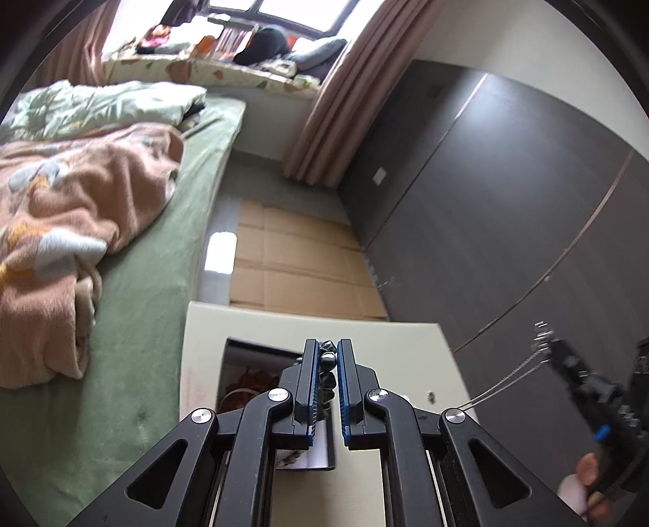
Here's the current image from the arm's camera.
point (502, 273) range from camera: 63.8 centimetres.
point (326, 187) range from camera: 176.0 centimetres.
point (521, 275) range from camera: 57.5 centimetres.
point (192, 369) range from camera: 22.3 centimetres.
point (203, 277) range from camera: 82.6 centimetres.
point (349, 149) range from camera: 145.3 centimetres.
